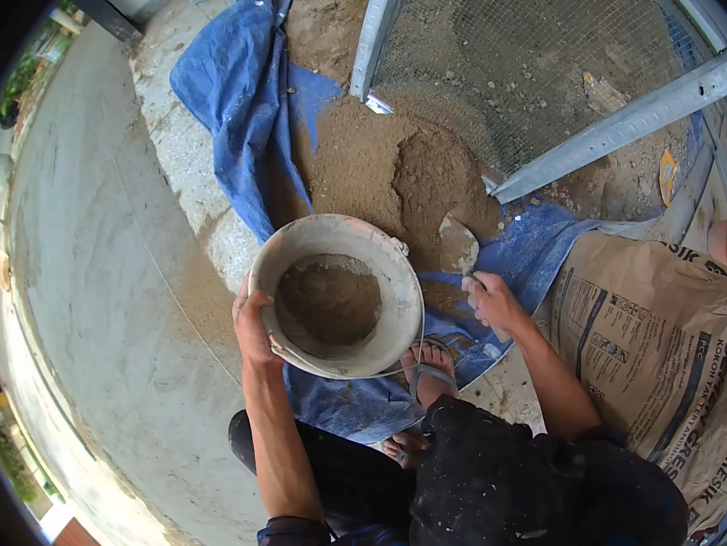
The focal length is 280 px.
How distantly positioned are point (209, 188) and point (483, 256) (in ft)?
2.10

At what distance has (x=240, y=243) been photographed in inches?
22.75

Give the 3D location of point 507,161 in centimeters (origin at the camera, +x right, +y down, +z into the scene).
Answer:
(26.1, -20.9, 43.9)

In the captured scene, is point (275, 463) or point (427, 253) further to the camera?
point (427, 253)

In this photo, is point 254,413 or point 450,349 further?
point 450,349

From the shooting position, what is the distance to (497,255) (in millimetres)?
536

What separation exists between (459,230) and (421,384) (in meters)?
0.31

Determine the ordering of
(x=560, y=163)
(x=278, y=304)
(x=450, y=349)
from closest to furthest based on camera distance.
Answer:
(x=560, y=163), (x=278, y=304), (x=450, y=349)

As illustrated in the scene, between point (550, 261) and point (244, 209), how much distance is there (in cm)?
60.1

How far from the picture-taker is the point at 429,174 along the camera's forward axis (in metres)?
0.47

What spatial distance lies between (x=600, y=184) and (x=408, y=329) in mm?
576

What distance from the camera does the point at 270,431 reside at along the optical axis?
301mm

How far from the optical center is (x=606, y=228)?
0.51 metres

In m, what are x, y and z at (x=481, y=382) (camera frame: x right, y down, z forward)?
(0.276, 0.259, 0.583)

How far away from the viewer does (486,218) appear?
519 mm

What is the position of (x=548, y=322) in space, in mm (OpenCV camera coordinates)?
(438, 117, 552)

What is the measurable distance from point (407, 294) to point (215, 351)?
0.50 metres

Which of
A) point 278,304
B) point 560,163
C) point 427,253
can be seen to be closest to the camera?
point 560,163

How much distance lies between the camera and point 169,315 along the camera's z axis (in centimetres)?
61.7

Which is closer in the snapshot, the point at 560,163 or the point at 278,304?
the point at 560,163

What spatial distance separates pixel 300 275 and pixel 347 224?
11.5 cm

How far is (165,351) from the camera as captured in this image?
0.63 metres

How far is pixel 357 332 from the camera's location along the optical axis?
0.49m
